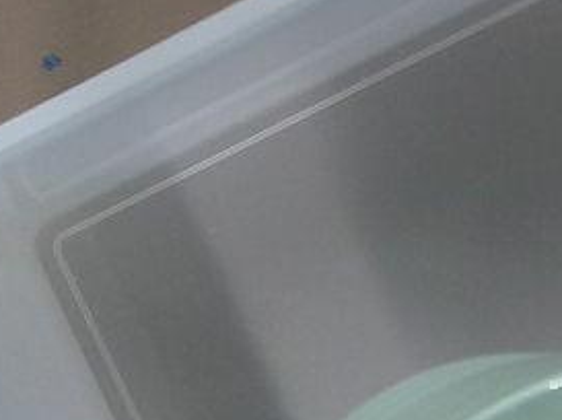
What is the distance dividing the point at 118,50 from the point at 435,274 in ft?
0.352

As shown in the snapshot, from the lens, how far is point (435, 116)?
10.40 inches

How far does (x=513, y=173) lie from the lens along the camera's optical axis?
10.39 inches

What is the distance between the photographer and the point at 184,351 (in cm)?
26.9

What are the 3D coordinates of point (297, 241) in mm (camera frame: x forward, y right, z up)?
(267, 4, -9)

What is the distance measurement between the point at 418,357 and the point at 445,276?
23 mm

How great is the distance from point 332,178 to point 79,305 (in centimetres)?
8.0

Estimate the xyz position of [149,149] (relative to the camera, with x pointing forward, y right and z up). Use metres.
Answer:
(0.267, -0.037, 0.017)

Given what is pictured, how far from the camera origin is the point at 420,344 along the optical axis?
0.267 m

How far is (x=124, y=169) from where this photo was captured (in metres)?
0.267

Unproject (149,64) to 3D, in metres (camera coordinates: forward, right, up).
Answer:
(0.163, -0.023, 0.025)

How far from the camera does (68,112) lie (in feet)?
0.536

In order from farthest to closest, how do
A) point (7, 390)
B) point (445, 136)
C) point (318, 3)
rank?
point (445, 136) > point (7, 390) > point (318, 3)

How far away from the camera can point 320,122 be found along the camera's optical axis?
0.265m

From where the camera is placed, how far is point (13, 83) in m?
0.269

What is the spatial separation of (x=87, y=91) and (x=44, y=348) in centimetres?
12.2

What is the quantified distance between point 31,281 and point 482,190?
0.127 m

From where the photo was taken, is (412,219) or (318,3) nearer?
(318,3)

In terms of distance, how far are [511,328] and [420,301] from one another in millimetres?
24

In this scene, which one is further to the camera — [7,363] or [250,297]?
[250,297]

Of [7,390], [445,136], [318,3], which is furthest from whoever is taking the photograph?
[445,136]

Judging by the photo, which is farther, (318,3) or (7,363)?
(7,363)

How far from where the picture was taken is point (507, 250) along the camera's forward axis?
265 millimetres
